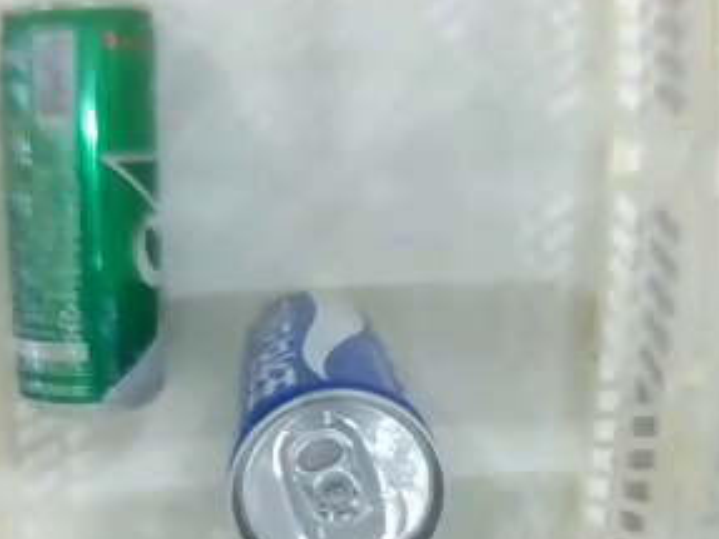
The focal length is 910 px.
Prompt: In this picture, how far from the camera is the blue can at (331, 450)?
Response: about 20.3 cm

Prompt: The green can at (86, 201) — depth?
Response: about 26.8 cm

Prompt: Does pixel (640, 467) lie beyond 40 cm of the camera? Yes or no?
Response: no

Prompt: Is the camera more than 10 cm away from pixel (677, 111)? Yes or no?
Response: yes

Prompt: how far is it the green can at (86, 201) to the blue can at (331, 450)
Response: about 11.8 cm

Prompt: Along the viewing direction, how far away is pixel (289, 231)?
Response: about 32.5 cm

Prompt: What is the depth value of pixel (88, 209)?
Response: about 26.8 cm

